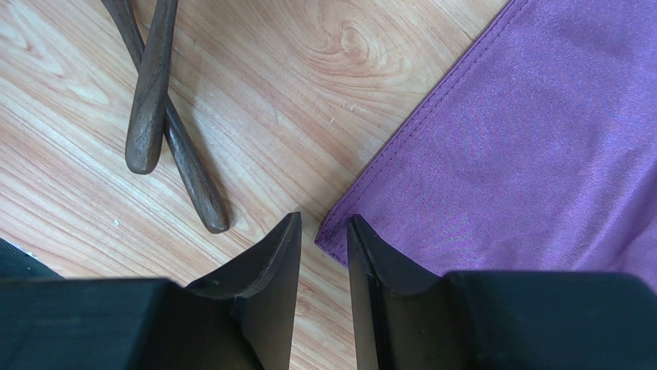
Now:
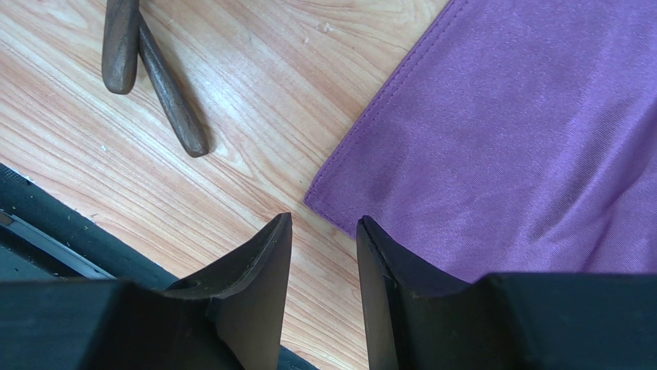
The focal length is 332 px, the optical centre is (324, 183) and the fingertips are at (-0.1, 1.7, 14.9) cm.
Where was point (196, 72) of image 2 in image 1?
[219, 148]
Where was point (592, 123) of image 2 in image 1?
[604, 170]
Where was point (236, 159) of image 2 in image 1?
[257, 233]
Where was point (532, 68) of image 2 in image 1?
[547, 115]
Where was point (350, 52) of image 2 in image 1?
[375, 129]
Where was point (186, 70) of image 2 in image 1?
[209, 146]
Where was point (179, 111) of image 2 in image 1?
[203, 189]
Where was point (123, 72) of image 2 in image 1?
[148, 153]
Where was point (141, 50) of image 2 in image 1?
[166, 130]
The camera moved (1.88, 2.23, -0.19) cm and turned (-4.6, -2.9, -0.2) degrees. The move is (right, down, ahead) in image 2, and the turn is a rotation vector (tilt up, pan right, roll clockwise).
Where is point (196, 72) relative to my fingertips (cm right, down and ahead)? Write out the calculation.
Same point in image 1: (219, 148)
Lens distortion: small
Corrected for the turn = (219, 148) rotated by (4.6, 2.9, 0.2) degrees = (236, 121)
Disparity in y = 121 - 72 = 49 px
Pixels from centre = 121 - 183 = -62 px
Depth = (focal length * move down - pixels from centre * move ahead) / disparity = (332 * 2.23 - (-62) * (-0.19)) / 49 = (740.36 - 11.78) / 49 = 728.58 / 49 = 14.9 cm
Right of the camera = (x - centre x) * depth / focal length = (196 - 324) * 14.9 / 332 = -5.7 cm
Down from the camera = (y - centre y) * depth / focal length = (72 - 183) * 14.9 / 332 = -5.0 cm
From the fingertips = (right, down, depth) - fingertips = (-5.7, -5.0, 14.9) - (-0.1, 1.7, 14.9) = (-5.6, -6.7, 0.0) cm
Is that point where the fingertips would close? no
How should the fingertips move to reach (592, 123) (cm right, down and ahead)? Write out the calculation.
Same point in image 1: (604, 170)
Lens distortion: small
Corrected for the turn = (604, 170) rotated by (4.6, 2.9, 0.2) degrees = (636, 143)
Disparity in x = 636 - 592 = 44 px
Pixels from centre = 636 - 324 = 312 px
Depth = (focal length * move right - pixels from centre * move ahead) / disparity = (332 * 1.88 - 312 * (-0.19)) / 44 = (624.16 - (-59.28)) / 44 = 683.44 / 44 = 15.5 cm
Right of the camera ~ 12.7 cm
Down from the camera ~ -2.9 cm
From the fingertips = (right, down, depth) - fingertips = (12.7, -2.9, 15.5) - (-0.1, 1.7, 14.9) = (12.8, -4.6, 0.6) cm
Is that point where the fingertips would close? no
